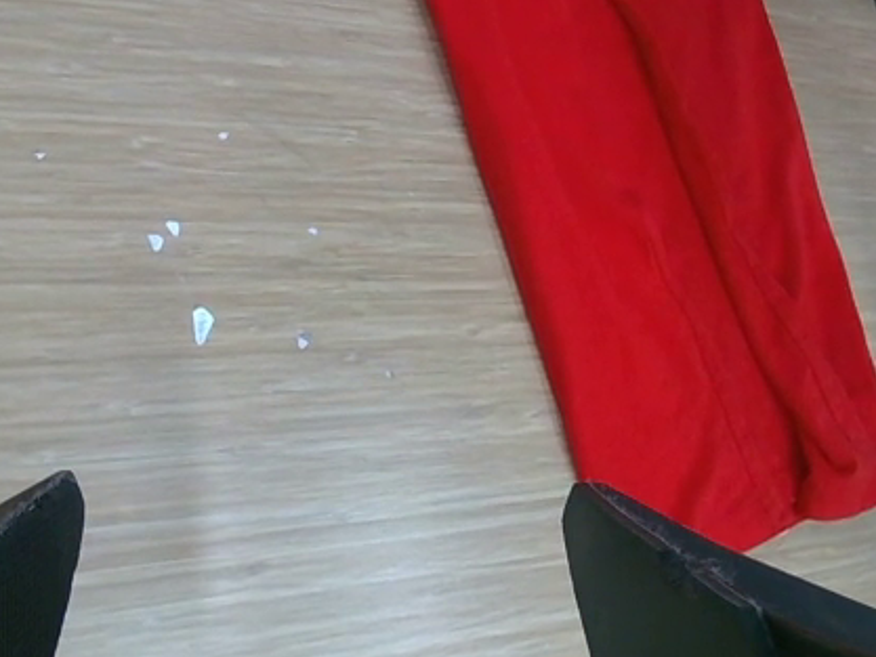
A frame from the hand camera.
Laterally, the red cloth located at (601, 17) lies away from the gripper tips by 15 cm to the right.
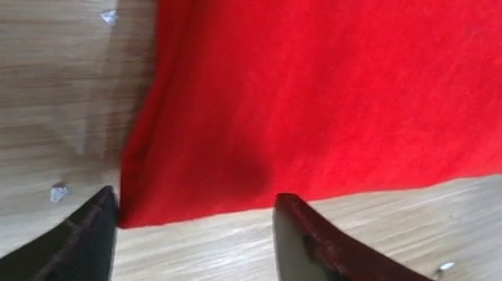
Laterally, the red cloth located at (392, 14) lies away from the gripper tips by 6 cm to the right.
